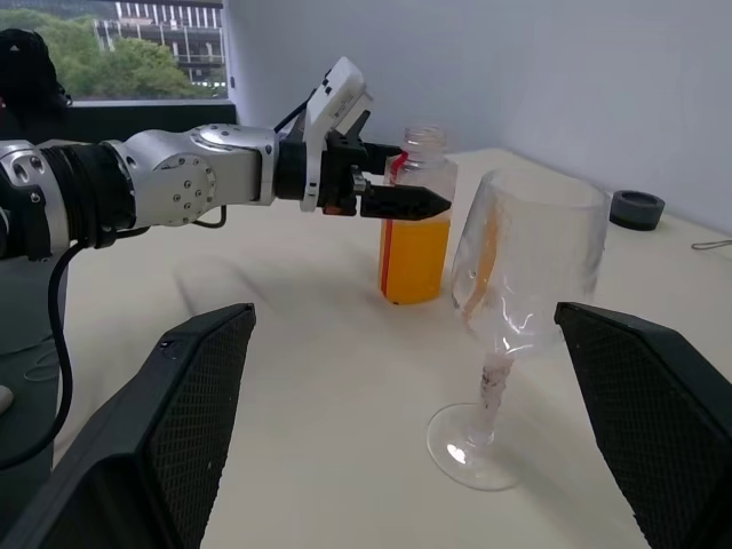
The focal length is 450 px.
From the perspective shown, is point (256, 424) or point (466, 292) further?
point (256, 424)

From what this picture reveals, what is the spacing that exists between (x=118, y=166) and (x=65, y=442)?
174 mm

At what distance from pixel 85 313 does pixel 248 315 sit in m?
0.356

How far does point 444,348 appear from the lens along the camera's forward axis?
367mm

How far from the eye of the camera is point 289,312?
1.313 feet

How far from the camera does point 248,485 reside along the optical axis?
0.254 meters

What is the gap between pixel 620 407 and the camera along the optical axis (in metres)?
0.079

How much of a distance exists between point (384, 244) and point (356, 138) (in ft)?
0.319

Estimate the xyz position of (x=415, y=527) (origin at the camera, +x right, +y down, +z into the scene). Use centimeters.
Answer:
(2.9, 13.5, 23.8)

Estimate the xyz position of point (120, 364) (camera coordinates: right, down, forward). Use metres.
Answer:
(-0.178, 0.067, 0.331)

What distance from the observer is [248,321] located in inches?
3.87

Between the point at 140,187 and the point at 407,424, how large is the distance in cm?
23.6

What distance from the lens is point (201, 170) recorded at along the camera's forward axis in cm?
32.1

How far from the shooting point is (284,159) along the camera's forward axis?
349mm

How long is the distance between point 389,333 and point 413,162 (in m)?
0.142

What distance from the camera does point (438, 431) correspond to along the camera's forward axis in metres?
0.294

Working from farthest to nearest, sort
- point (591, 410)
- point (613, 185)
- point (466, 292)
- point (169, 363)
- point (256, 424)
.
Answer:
point (613, 185)
point (256, 424)
point (466, 292)
point (591, 410)
point (169, 363)

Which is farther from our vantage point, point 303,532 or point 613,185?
point 613,185

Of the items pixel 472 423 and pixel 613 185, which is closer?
pixel 472 423

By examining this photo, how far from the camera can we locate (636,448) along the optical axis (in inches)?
2.92

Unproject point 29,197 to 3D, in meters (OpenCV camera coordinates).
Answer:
(-0.190, -0.044, 0.255)

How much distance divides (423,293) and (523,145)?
22.35 inches

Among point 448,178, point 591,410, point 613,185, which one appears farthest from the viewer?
point 613,185
